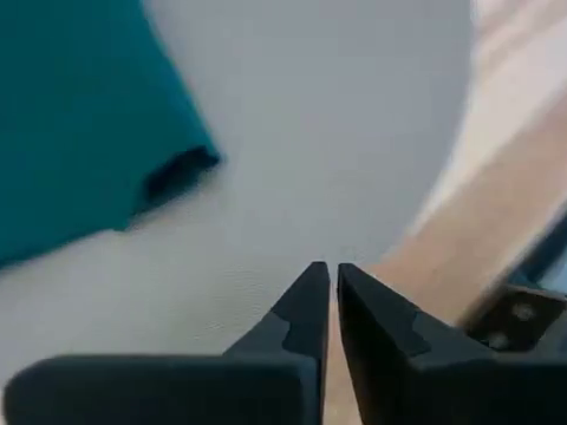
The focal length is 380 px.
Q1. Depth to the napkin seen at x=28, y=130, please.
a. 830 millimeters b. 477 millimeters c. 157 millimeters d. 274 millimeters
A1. c.

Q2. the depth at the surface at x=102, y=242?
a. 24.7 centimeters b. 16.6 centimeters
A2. b.

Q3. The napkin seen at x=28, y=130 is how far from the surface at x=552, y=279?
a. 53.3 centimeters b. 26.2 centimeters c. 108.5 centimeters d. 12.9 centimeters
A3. b.

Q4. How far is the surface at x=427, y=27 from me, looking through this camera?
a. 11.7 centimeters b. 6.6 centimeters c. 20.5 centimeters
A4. c.

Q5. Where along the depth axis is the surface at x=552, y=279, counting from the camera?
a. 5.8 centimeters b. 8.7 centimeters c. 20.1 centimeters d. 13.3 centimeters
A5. c.

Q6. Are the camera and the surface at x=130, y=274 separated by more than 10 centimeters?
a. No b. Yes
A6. b.

